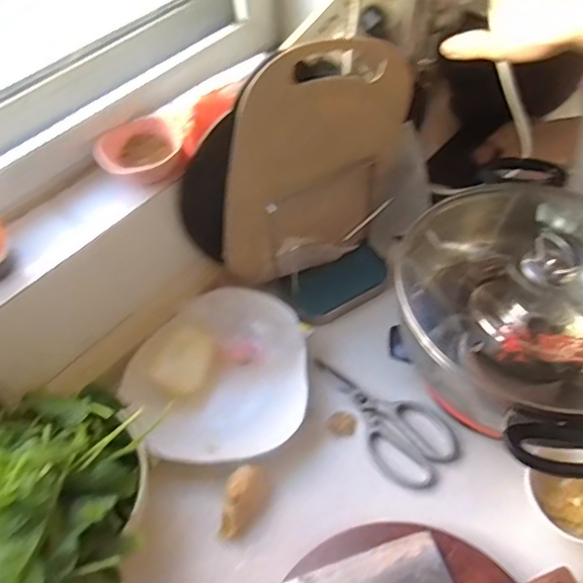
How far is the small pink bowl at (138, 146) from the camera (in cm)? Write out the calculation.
Edges: (93, 153), (183, 153)
True span ≈ 10.5 cm
Apparent span = 183 − 93 = 90 px
Focal length ≈ 570 px
Distance from the camera = focal length × true span ÷ apparent span = 570 × 10.5 ÷ 90 = 66.5 cm
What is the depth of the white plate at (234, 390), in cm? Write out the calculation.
Edges: (119, 387), (308, 387)
True span ≈ 23.7 cm
Apparent span = 308 − 119 = 189 px
Distance from the camera = focal length × true span ÷ apparent span = 570 × 23.7 ÷ 189 = 71.5 cm
